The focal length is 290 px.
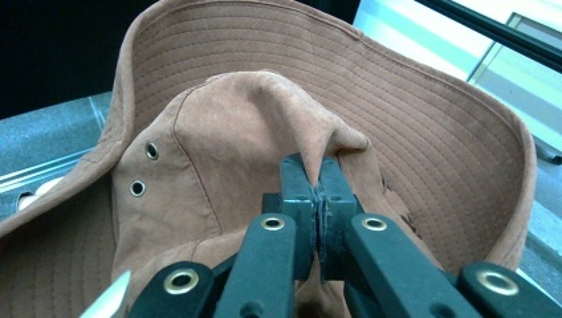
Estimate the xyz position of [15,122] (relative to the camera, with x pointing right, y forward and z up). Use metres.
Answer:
(-1.237, 1.334, 0.169)

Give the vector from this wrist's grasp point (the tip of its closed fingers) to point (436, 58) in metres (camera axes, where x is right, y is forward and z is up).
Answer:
(0.715, 1.214, 0.469)

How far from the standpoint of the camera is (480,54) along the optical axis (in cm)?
119.0

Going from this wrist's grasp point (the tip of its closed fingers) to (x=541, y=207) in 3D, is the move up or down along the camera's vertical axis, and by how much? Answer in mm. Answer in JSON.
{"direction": "down", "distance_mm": 222}

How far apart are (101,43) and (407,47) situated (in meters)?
1.380

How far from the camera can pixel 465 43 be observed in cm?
121.0

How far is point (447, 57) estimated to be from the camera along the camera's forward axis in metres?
1.287

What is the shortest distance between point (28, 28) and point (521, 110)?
6.240 ft

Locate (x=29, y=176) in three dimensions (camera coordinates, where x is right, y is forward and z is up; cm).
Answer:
(-101.9, 116.2, -7.4)

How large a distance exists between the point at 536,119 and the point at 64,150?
1990mm

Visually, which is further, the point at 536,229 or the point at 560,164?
the point at 560,164

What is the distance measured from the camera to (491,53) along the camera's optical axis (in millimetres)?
1168

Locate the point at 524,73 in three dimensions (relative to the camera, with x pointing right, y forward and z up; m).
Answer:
(0.953, 1.119, 0.333)

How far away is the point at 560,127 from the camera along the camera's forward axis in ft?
3.611

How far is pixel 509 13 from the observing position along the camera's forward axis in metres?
1.081

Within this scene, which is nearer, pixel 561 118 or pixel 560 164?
pixel 561 118

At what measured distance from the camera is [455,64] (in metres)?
1.274

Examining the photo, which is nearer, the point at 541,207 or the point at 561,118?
the point at 561,118

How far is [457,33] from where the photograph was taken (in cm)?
121.8

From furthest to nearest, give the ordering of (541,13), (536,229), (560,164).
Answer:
(560,164) → (536,229) → (541,13)

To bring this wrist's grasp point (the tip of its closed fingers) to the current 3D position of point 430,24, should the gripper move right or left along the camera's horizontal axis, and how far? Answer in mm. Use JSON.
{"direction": "right", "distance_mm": 663}

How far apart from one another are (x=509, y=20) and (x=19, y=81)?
6.292ft

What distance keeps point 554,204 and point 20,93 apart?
242.6cm

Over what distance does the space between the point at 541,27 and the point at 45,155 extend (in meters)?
2.014

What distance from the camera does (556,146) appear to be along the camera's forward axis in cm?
113.2

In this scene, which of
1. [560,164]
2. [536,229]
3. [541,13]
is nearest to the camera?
[541,13]

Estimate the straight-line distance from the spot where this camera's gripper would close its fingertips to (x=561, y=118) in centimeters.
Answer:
144.6
